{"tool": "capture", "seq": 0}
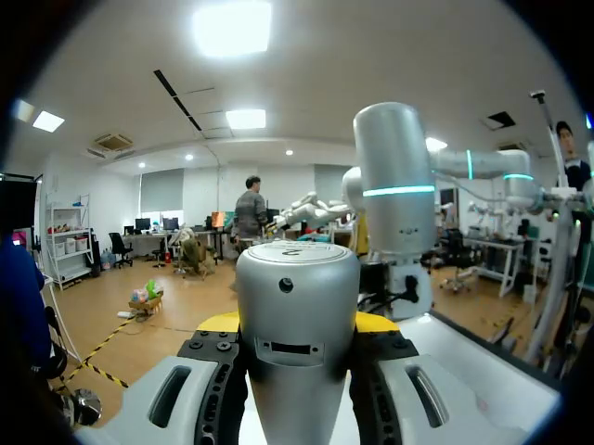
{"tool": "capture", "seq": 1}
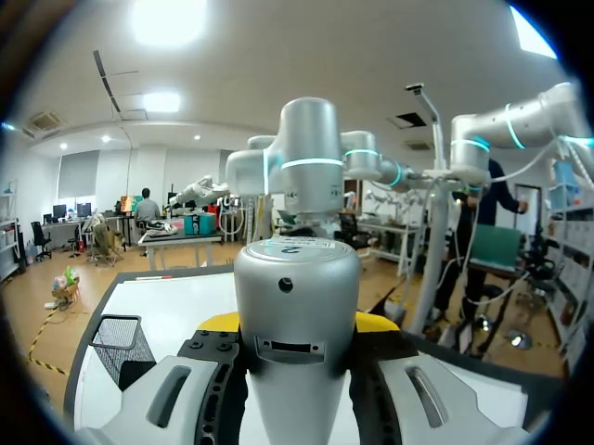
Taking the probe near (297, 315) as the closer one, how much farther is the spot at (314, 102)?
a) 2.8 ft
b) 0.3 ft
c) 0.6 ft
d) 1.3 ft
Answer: c
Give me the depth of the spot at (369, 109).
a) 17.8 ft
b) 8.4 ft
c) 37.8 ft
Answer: b
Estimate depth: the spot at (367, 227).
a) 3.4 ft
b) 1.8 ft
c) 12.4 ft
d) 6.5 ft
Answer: c
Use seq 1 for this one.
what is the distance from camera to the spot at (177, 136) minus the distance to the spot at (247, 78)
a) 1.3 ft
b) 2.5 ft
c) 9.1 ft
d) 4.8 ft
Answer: d
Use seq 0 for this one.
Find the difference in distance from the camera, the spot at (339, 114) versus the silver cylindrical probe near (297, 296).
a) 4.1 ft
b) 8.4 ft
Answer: b
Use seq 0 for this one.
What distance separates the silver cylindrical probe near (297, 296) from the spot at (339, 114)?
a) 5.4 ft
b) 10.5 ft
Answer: b
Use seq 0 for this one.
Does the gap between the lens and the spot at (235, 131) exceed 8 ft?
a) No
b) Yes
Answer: b
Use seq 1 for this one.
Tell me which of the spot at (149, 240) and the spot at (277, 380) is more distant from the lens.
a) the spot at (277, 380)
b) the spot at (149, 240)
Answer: b
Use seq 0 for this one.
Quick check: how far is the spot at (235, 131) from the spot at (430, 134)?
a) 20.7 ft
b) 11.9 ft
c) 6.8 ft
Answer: b
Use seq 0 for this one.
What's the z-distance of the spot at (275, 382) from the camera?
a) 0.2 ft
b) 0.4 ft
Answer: a
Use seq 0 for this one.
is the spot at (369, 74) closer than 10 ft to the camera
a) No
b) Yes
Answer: b
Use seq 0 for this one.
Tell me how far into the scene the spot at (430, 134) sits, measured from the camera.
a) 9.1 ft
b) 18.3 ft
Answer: a
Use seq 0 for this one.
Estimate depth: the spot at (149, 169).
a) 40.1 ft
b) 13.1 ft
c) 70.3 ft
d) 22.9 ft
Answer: b
